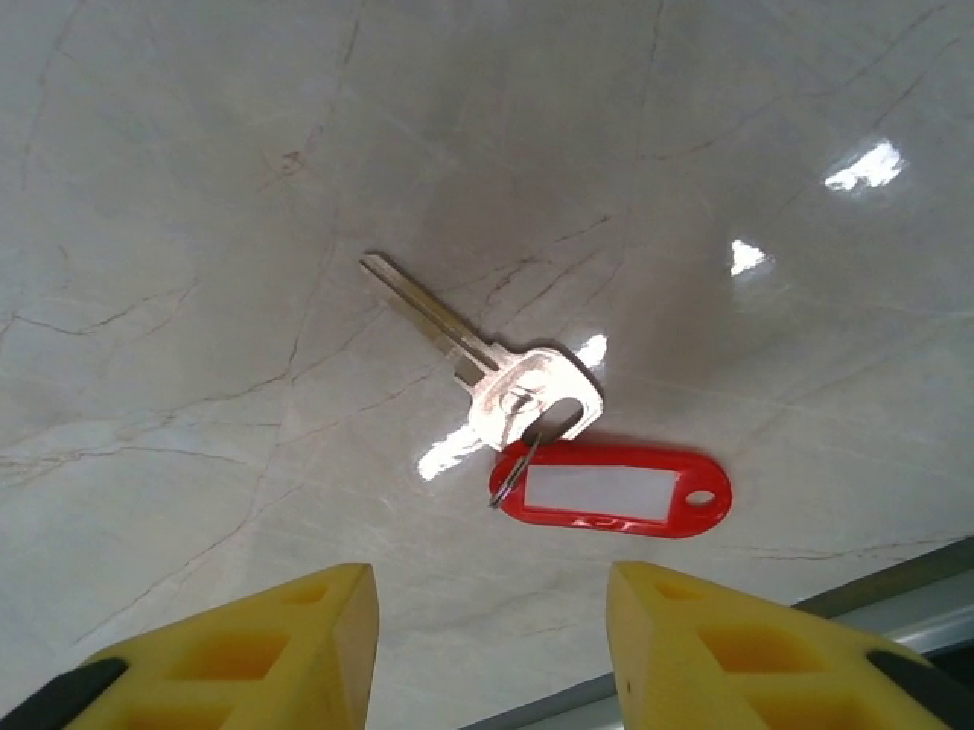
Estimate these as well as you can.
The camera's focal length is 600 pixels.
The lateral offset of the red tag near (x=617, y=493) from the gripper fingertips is 2.6 cm to the right.
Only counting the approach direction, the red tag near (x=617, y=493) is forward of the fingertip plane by 2.9 cm.
